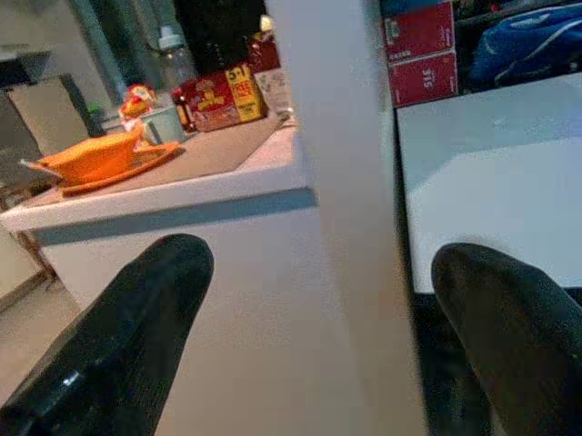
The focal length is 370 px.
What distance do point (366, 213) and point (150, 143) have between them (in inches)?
21.29

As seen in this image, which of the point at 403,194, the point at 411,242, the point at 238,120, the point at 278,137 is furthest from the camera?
the point at 238,120

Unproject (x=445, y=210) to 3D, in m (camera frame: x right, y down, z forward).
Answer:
(0.170, -0.009, 0.419)

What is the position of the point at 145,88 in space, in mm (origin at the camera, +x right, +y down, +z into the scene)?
(-367, -316, 896)

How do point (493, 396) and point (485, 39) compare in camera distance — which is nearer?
point (493, 396)

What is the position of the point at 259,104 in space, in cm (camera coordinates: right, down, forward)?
(-7.8, -24.7, 79.9)

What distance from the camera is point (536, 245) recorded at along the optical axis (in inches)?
12.81

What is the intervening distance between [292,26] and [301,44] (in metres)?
0.02

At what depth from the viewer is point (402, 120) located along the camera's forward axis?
80.6 centimetres

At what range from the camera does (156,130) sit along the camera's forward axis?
786 millimetres

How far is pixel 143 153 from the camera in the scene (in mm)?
766

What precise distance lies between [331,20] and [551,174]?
1.011 ft

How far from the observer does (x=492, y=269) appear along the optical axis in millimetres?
78

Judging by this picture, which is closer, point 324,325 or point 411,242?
point 411,242

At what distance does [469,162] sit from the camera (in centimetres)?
52.0

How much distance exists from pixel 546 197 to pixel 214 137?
0.59 m

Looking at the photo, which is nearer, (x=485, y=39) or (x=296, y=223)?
(x=296, y=223)

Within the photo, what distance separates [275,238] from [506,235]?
0.29 meters

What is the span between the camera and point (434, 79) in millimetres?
895

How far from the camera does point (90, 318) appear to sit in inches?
2.48

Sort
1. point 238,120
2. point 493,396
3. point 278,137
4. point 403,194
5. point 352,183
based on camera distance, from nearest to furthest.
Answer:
point 493,396 < point 352,183 < point 403,194 < point 278,137 < point 238,120

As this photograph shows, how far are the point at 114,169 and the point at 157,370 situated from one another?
67.6cm

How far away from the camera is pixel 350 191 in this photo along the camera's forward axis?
0.46 metres
